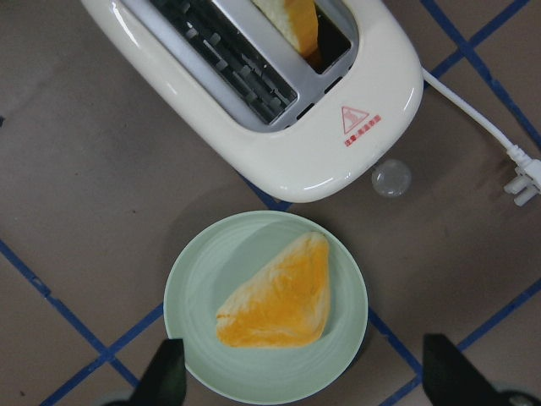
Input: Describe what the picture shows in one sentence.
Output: A white toaster with bread in one slot sits on a brown tiled surface with blue lines, next to a pale green plate holding a piece of toasted bread.
Input: Work out how far the spot at pixel (326, 347) is from the camera's viewpoint. Use a full sentence.
Output: The depth of the spot at pixel (326, 347) is 399 mm.
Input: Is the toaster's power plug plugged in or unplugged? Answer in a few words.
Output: Unplugged, lying loose
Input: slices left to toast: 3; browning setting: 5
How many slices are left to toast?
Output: There are 3 slices left to toast.
Input: The spot at pixel (261, 378) is it farther from camera than the spot at pixel (444, 373)?
Output: Yes
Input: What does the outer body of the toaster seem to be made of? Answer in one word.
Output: Plastic
Input: The spot at (392, 178) — depth? Use a full sentence.
Output: The range from the camera to the spot at (392, 178) is 383 mm.
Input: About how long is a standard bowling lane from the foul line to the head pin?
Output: It is about 60 feet, or roughly 18 metres, long.
